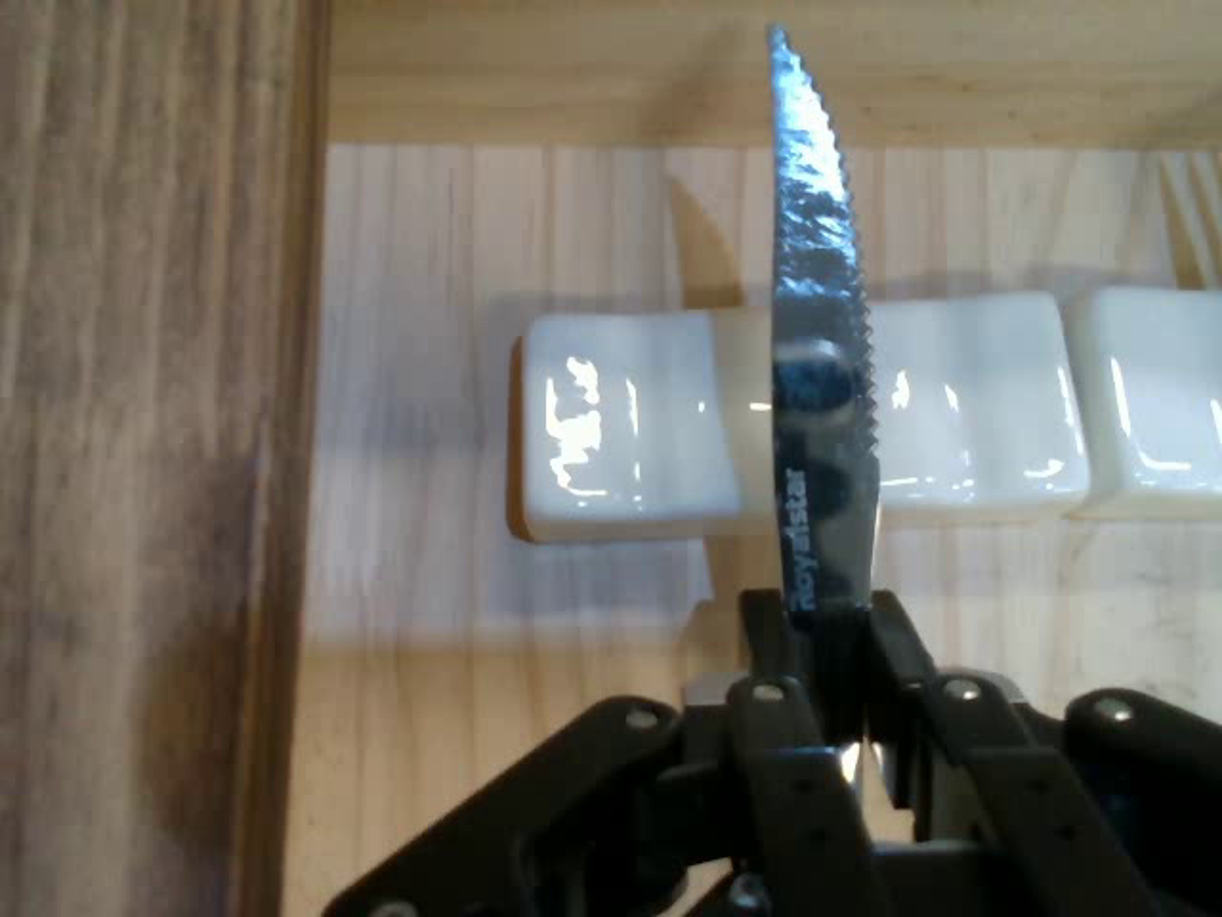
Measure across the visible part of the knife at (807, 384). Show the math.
True size: about 1.4 cm
Endpoints: (773, 385), (870, 383)
Size in the image = sqrt((870 - 773)^2 + (385 - 383)^2) = 97 px
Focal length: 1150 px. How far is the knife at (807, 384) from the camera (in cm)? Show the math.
Distance from the camera = focal length * true size / size in the image = 1150 * 1.4 / 97 = 16.6 cm
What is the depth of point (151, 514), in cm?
12.5
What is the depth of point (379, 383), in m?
0.236
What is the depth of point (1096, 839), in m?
0.100
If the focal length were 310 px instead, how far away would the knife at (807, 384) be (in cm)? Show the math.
Distance from the camera = focal length * true size / size in the image = 310 * 1.4 / 97 = 4.5 cm
